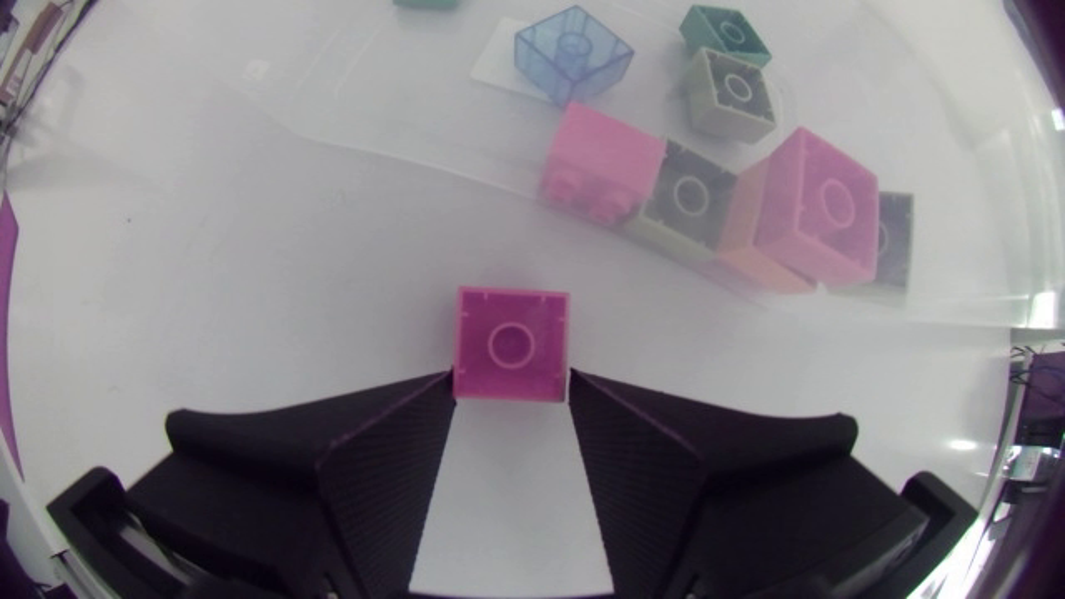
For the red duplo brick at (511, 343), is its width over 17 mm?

yes

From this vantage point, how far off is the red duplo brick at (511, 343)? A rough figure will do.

127 mm

